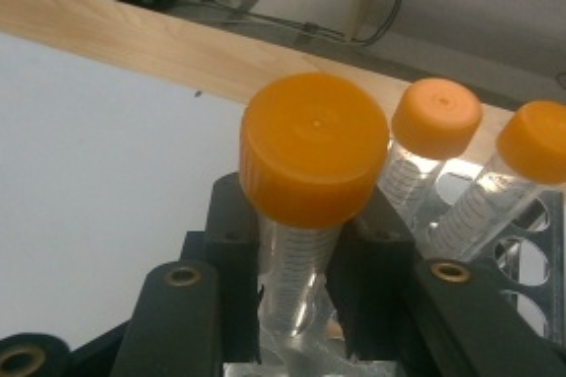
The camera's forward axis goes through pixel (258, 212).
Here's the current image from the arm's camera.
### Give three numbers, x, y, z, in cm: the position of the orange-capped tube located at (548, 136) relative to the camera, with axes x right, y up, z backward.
(7.2, 1.9, -10.9)

